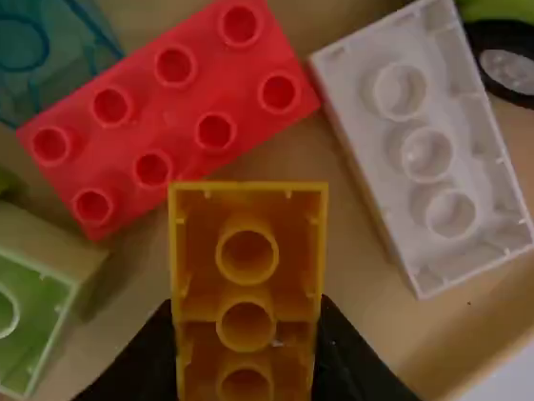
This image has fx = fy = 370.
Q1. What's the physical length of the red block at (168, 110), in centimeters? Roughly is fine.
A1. ~6 cm

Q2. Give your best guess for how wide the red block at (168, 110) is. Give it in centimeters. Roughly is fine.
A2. ~3 cm

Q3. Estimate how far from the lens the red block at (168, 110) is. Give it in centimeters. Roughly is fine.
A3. ~8 cm

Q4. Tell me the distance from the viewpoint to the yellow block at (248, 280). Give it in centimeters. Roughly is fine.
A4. ~8 cm

